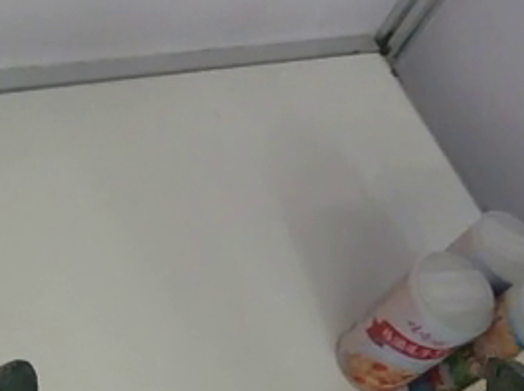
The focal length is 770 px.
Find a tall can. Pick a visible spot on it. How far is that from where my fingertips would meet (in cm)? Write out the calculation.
Where the fingertips would meet: at (259, 379), depth ≈ 14.9 cm
Tall can: at (437, 307), depth ≈ 52.1 cm
Forward = object depth - fingertip depth = 52.1 - 14.9 = 37.2 cm
Right of the fingertips ≈ 11.5 cm
Down from the fingertips ≈ -0.3 cm
Straight-line distance = sqrt(forward^2 + right^2 + down^2) = sqrt(37.2^2 + 11.5^2 + (-0.3)^2) = 38.9 cm
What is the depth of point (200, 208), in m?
0.63
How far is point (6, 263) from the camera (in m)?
0.54
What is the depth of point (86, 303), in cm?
55.3
